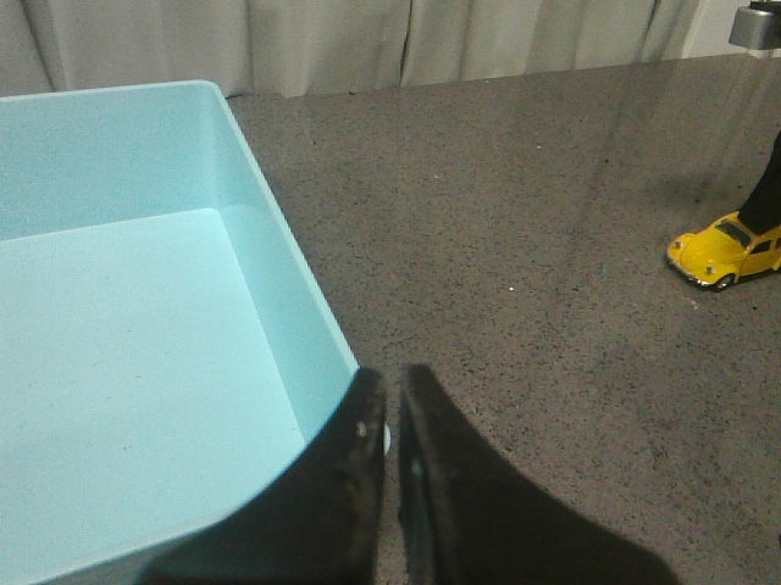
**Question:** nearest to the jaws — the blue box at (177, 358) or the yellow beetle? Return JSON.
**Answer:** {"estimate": "blue box"}

